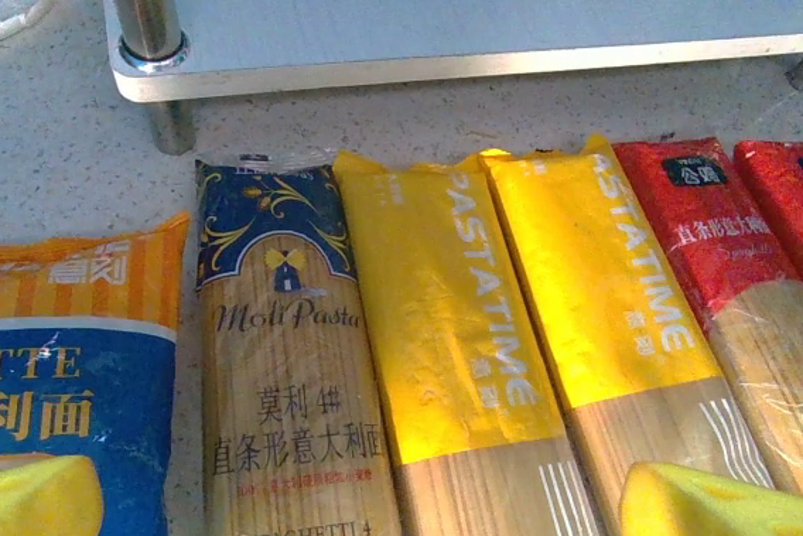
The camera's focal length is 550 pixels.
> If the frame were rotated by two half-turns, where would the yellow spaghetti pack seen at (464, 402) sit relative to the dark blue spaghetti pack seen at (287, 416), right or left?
right
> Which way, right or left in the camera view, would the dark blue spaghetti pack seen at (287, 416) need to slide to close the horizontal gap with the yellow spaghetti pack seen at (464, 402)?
right
